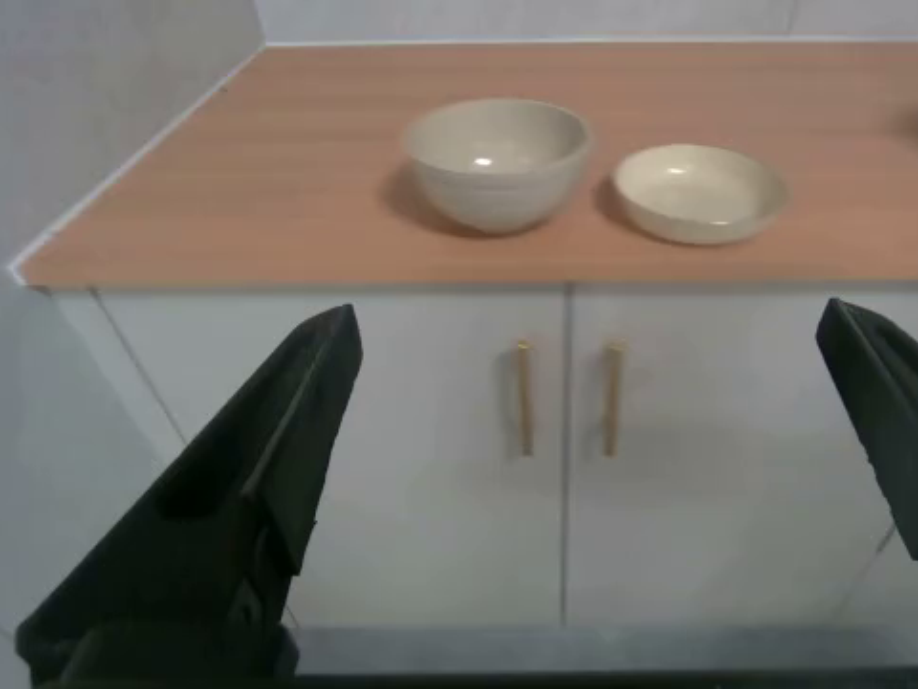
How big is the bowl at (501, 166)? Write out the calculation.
Real size ≈ 12.8 cm
Edge pixels: (414, 166), (584, 166)
Apparent size = 584 − 414 = 170 px
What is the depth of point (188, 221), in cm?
54.3
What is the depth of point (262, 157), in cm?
62.5
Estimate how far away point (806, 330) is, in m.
0.530
